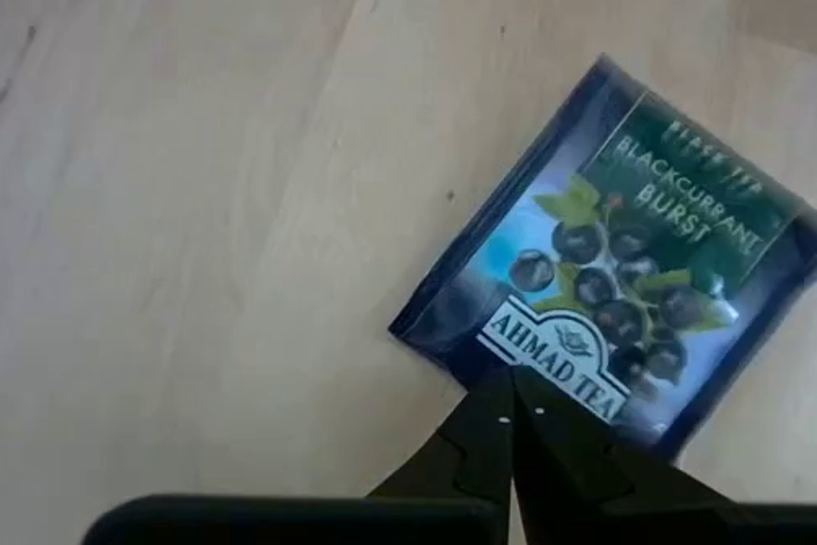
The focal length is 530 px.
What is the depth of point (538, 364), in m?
0.110
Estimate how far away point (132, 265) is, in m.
0.109
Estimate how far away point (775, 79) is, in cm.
13.7
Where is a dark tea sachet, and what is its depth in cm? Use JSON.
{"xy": [625, 270], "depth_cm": 11.2}
